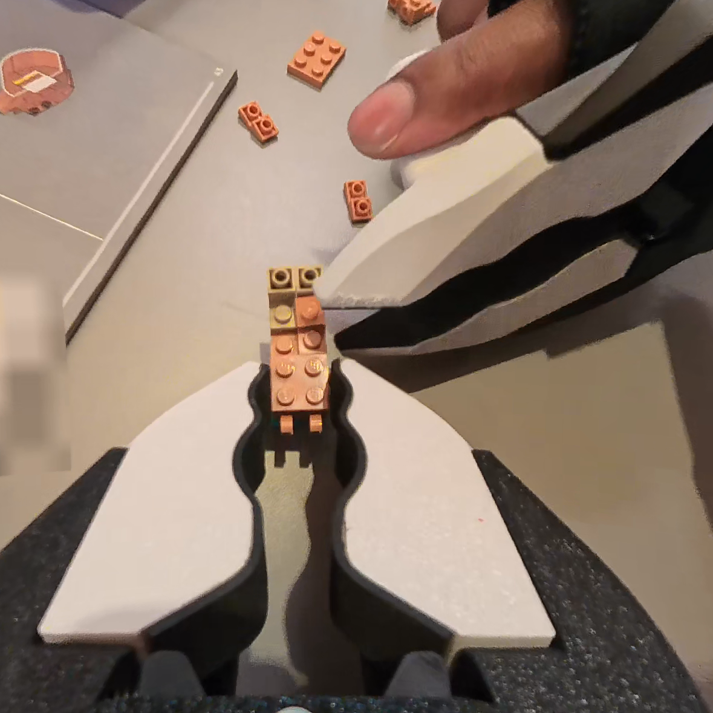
**Question:** How far is the surface at [271, 87] away from the grey table at [506, 424]? Roughly is fine.
**Answer:** Approximately 16 centimeters.

**Question:** How much deeper does the surface at [19, 182] sit in the image than the surface at [288, 416]? Roughly is fine.
**Answer:** Approximately 3 centimeters.

**Question:** Depth of the grey table at [506, 424] from the viewer? Roughly is fine.
**Answer:** Approximately 17 centimeters.

**Question:** Depth check: is the surface at [410, 372] in front of the surface at [1, 512] from the camera's point of view? Reply YES or NO.
**Answer:** NO.

**Question:** Tell me the distance between the camera and the surface at [429, 238]. Roughly is fine.
**Answer:** Approximately 11 centimeters.

**Question:** Let me know the depth of the surface at [271, 87]. Roughly is fine.
**Answer:** Approximately 21 centimeters.

**Question:** Determine the distance from the surface at [19, 182] to the surface at [429, 238]. Roughly is fine.
**Answer:** Approximately 15 centimeters.

